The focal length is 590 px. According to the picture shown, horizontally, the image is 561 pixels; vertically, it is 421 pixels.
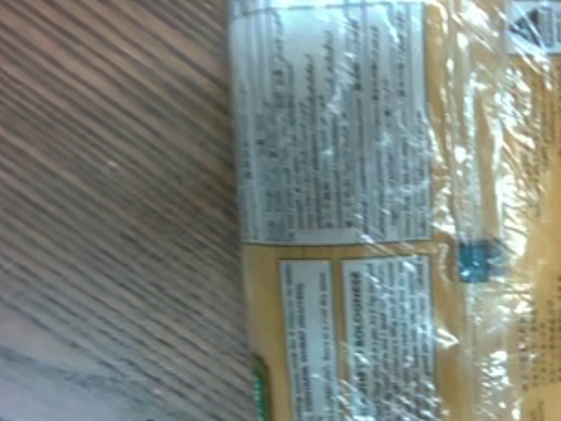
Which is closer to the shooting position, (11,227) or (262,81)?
(262,81)

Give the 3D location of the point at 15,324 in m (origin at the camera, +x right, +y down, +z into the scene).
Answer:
(-0.066, 0.029, 0.157)

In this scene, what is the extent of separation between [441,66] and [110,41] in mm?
82

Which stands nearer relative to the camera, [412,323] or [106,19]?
[412,323]

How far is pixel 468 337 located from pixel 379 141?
0.044 metres

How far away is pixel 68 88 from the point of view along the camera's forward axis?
0.498 ft

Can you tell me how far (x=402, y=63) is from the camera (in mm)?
111

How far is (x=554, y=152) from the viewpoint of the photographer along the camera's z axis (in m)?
0.117

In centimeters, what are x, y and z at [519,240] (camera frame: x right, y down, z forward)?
(4.9, 0.6, 11.7)

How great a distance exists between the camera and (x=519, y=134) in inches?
4.53

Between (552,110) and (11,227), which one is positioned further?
(11,227)

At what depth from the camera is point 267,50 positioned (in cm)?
11.8

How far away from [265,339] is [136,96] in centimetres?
6.8

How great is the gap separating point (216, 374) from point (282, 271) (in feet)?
0.161

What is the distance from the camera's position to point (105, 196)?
6.06 inches

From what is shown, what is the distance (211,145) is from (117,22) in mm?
36

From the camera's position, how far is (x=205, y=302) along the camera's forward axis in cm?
15.6

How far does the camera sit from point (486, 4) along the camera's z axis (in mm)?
112

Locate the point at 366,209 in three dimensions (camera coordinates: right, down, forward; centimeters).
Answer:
(1.7, 0.0, 11.5)

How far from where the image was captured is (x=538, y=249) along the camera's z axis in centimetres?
11.8
